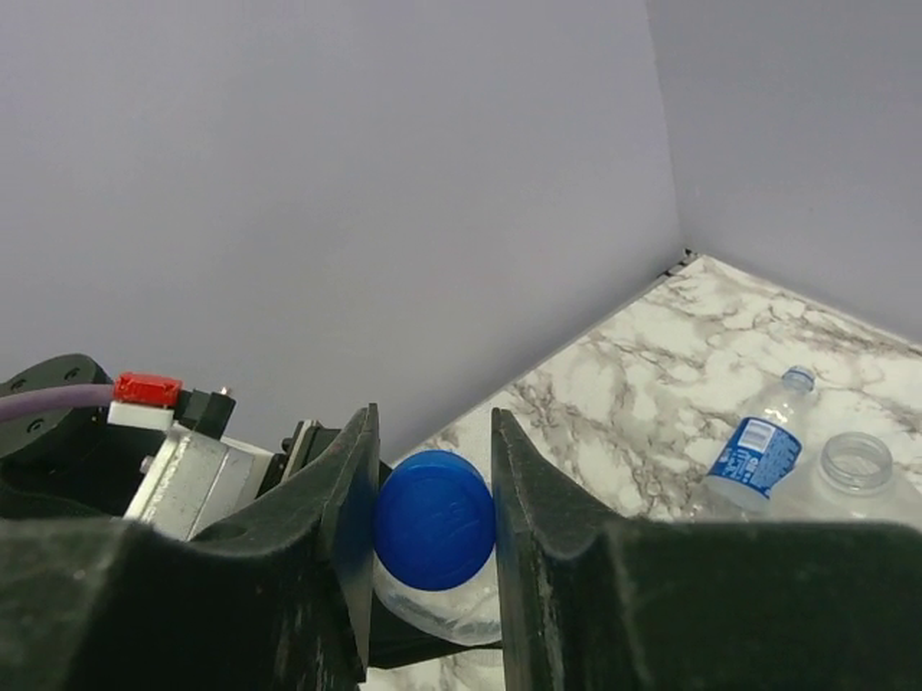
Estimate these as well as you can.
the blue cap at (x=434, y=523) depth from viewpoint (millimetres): 118
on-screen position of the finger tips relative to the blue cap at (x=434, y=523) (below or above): above
